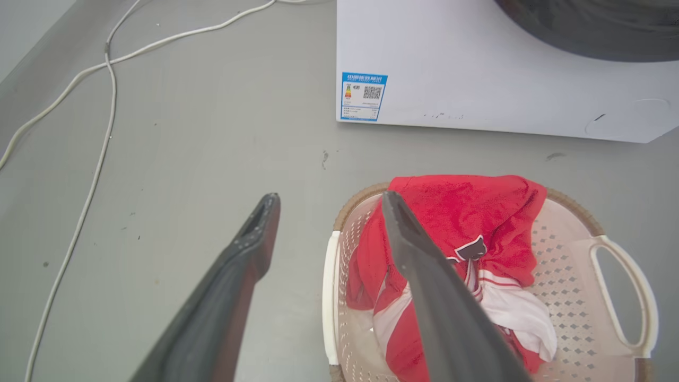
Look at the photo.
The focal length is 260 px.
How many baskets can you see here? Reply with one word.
One

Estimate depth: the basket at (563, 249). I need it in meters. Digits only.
0.311

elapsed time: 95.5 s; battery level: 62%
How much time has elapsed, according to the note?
95.5 s

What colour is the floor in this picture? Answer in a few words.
Grey

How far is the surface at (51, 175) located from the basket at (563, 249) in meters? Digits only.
0.901

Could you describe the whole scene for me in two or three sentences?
A pale plastic laundry basket holding red and white fabric sits on a grey floor, with the two dark fingers of a gripper reaching in from the bottom of the view. Behind it stands a white appliance with a dark round door and a blue-bordered label. Thin white cords run across the floor on the left.

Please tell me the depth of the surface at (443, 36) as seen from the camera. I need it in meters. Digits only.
0.330

